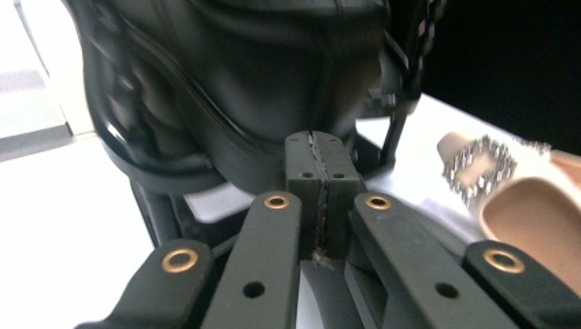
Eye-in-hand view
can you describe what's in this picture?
a dark gripper with its fingers together is in front of a shiny black object on a white surface, with a tan item and something bristly off to the right.

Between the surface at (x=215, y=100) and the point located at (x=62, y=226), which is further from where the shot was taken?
It would be the point located at (x=62, y=226).

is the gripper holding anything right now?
nothing that i can see

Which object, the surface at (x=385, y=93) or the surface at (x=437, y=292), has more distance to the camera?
The surface at (x=385, y=93) is the farther one.

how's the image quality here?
the gripper is fairly sharp, but the background is blurry and the white areas on the left look very bright.

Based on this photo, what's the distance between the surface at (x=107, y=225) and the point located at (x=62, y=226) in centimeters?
Estimated: 3.7 cm.

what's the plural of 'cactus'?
cacti or cactuses

